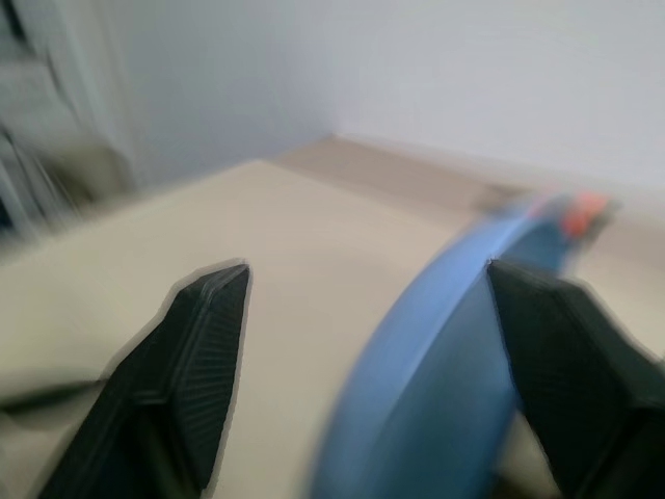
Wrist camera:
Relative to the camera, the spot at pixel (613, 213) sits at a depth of 445 mm.
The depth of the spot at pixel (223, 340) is 78 mm.
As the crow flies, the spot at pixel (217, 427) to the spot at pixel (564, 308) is 65 mm.
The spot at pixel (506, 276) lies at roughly 91 mm from the camera.
